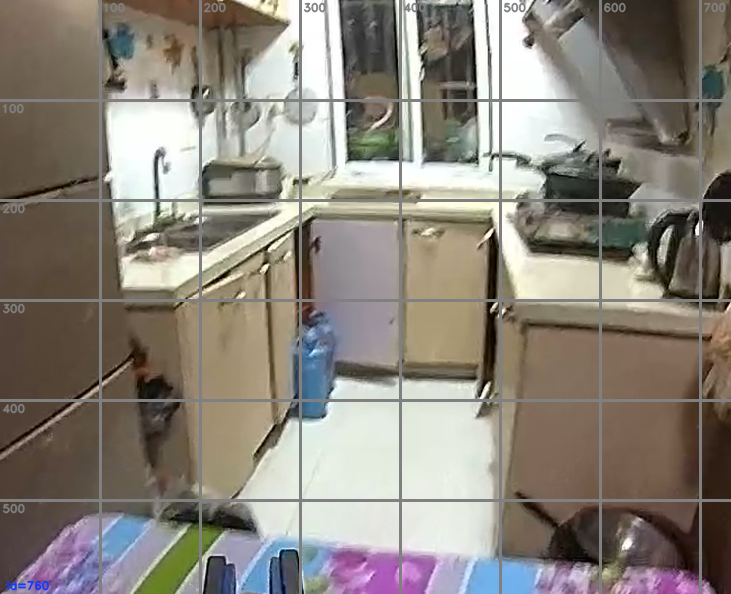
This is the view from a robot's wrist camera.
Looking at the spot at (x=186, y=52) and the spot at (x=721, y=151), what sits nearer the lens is the spot at (x=721, y=151).
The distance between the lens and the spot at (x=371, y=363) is 3.14 m.
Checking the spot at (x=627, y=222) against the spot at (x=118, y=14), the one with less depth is the spot at (x=627, y=222).
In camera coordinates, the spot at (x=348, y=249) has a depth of 2.98 m.
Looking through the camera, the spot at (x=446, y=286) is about 2.93 m away.
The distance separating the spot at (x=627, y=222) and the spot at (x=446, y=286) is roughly 1.10 m.
